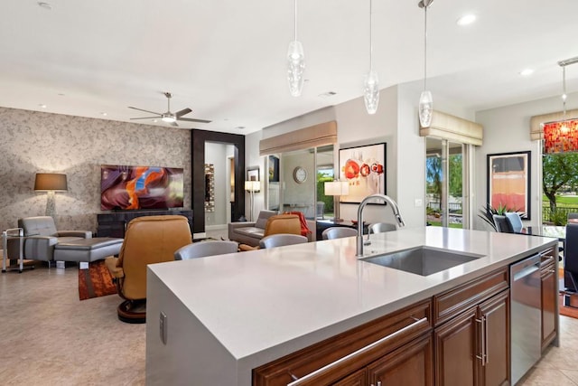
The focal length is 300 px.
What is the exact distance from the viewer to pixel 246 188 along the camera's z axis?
27.0ft

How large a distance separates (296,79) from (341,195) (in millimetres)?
3574

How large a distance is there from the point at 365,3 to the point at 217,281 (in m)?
2.54

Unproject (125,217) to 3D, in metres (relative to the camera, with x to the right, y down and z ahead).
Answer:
(-3.77, 0.56, 6.90)

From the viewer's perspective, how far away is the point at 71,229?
6.73 meters

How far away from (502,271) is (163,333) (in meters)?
1.84

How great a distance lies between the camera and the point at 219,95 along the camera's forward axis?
5156 millimetres

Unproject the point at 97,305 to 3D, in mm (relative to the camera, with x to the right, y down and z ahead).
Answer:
(-2112, 1248, 3320)

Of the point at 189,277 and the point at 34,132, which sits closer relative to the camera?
the point at 189,277

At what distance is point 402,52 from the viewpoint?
3453 mm

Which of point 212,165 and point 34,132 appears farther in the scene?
point 212,165

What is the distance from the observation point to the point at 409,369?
116cm

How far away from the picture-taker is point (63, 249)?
473 centimetres

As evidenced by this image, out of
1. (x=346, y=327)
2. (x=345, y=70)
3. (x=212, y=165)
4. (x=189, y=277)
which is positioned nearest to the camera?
(x=346, y=327)

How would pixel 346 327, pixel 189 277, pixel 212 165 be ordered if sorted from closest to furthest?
pixel 346 327, pixel 189 277, pixel 212 165

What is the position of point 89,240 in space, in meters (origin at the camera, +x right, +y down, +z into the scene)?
(-3.41, 0.82, 5.14)

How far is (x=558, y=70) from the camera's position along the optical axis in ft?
13.1

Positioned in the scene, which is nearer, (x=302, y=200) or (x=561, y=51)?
(x=561, y=51)

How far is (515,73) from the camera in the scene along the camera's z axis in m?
4.12

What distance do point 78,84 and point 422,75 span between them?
16.7ft

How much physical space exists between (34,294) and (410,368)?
4.39 m

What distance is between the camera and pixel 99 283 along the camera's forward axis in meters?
4.11

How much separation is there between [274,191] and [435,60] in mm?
4956
